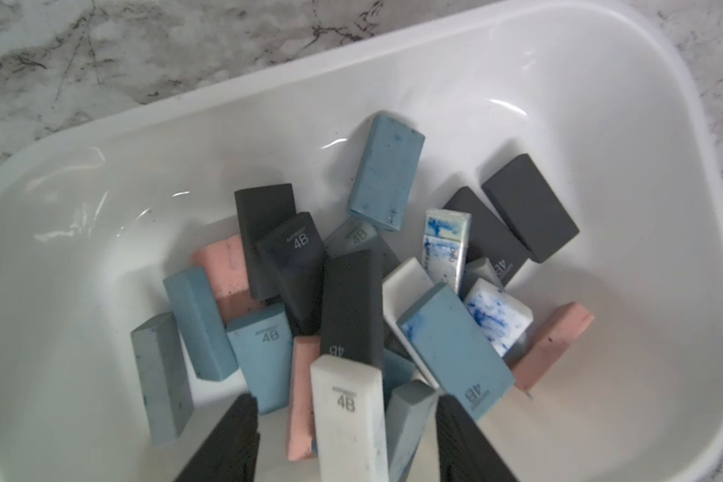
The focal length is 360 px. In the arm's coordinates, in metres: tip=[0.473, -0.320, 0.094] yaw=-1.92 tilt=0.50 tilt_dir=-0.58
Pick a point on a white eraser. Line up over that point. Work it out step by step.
White eraser: at (352, 444)
Going straight down, the gripper lands at: (331, 374)
Offset right in the image ~ 0.006 m
Offset up in the image ~ -0.020 m
Image right, in the arm's axes = (cos(yaw), sin(yaw)) = (cos(-1.92), sin(-1.92)) = (-0.342, -0.940)
Image up, in the arm's axes = (-sin(yaw), cos(yaw)) = (0.940, -0.342)
Move = offset right * image right + offset up * image up = 0.006 * (-0.342, -0.940) + (-0.020) * (0.940, -0.342) = (-0.021, 0.001) m
Target = tip + move = (0.473, -0.320) + (-0.021, 0.001) = (0.452, -0.319) m
Length of the move = sqrt((-0.021)**2 + 0.001**2) = 0.021 m
Lined up already (within 0.02 m)? 0.021 >= 0.02, so no
